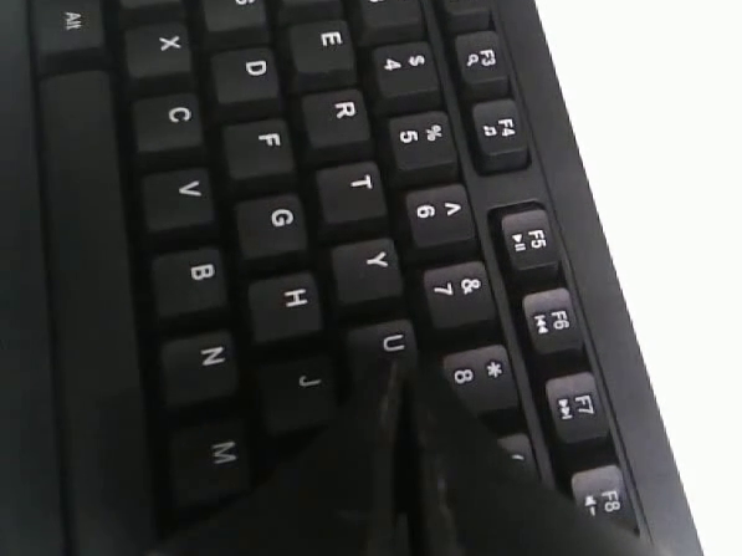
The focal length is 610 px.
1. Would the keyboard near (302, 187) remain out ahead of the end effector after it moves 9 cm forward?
no
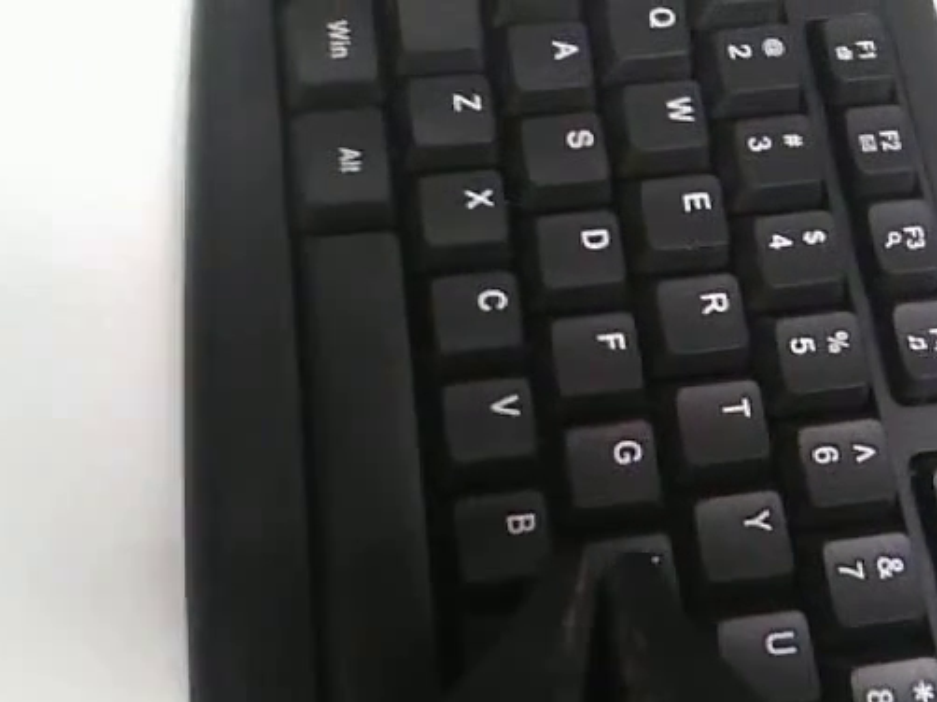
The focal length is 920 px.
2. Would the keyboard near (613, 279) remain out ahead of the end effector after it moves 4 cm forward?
yes
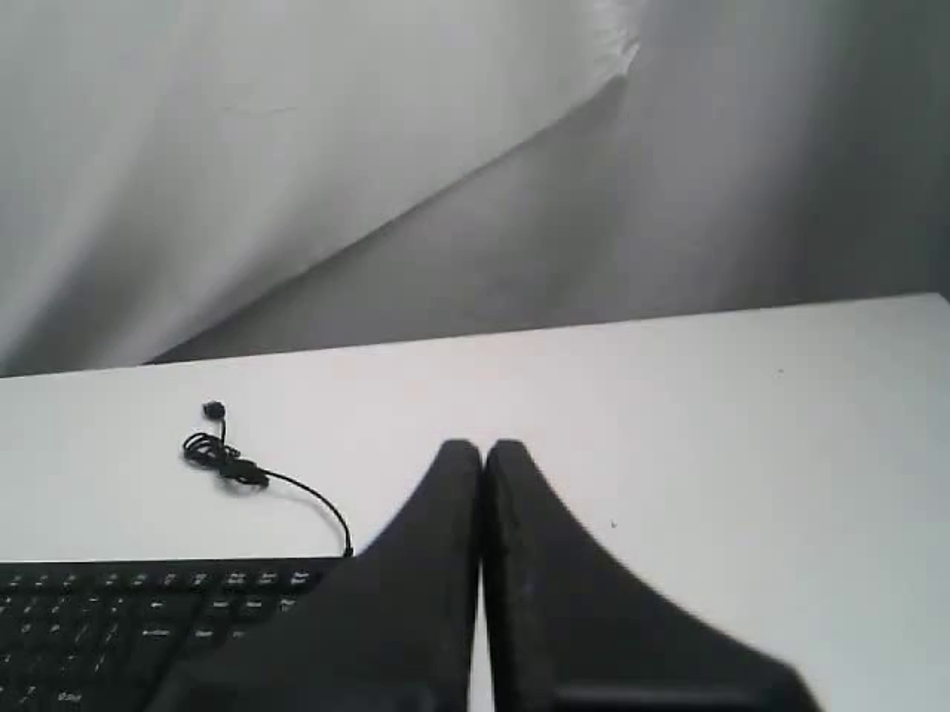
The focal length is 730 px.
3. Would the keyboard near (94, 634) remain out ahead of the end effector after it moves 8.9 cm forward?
yes
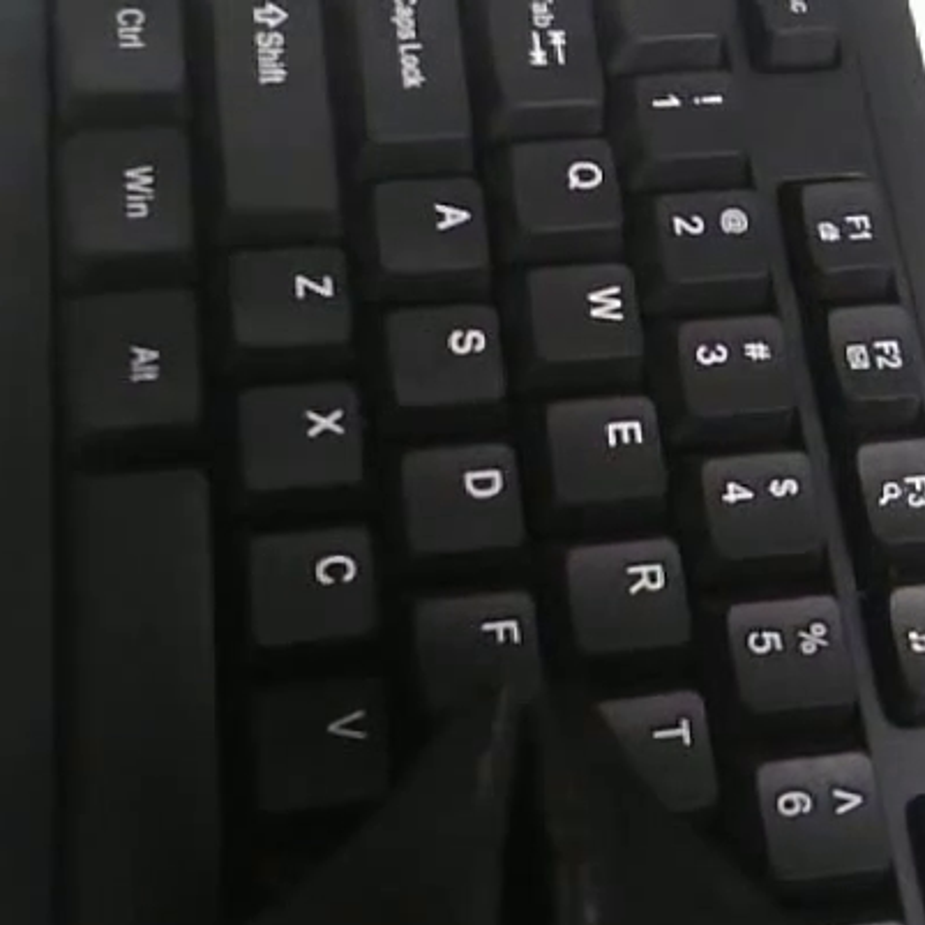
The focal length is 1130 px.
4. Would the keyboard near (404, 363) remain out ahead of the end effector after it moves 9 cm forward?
no
